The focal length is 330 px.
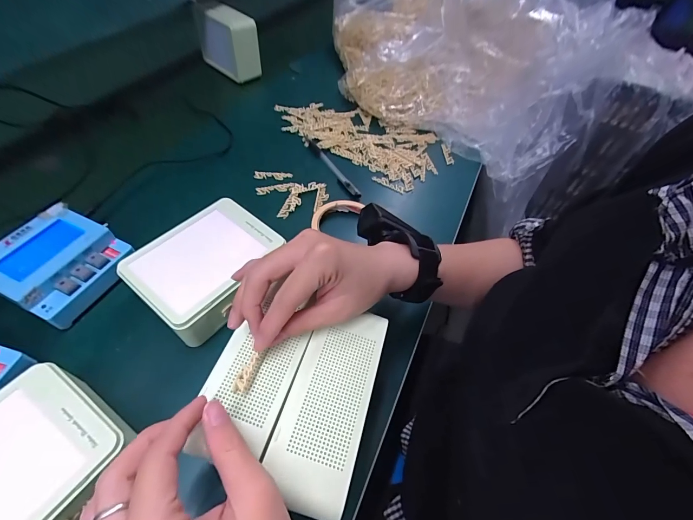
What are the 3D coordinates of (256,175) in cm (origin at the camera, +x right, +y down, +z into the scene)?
(-13.5, -12.7, 48.8)

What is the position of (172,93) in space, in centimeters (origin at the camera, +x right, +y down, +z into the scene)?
(-30.4, -29.2, 57.1)

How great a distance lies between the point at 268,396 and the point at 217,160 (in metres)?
0.399

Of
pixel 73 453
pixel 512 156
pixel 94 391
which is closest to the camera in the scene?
pixel 73 453

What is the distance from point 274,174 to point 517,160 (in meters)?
0.413

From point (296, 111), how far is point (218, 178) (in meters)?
0.212

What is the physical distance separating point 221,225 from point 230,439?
243mm

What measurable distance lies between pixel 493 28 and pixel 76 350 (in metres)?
0.807

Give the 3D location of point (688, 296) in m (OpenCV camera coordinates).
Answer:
(0.144, 0.015, 0.137)

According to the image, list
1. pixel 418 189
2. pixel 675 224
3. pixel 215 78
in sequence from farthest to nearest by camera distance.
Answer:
pixel 215 78 > pixel 418 189 > pixel 675 224

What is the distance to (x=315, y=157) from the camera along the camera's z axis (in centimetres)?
53.4

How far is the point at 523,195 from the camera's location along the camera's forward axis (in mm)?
619

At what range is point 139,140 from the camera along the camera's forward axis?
522 millimetres

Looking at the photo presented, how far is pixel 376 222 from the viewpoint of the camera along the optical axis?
0.307 metres

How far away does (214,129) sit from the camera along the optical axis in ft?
1.772

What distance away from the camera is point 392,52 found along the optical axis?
629 millimetres

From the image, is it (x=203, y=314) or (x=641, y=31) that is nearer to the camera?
(x=203, y=314)

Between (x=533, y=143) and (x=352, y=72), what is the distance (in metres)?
0.360

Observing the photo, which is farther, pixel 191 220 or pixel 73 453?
pixel 191 220

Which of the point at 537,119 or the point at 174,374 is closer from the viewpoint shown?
the point at 174,374

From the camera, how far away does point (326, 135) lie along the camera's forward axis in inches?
21.64

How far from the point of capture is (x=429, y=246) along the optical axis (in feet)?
0.933

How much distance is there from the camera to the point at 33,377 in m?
0.254
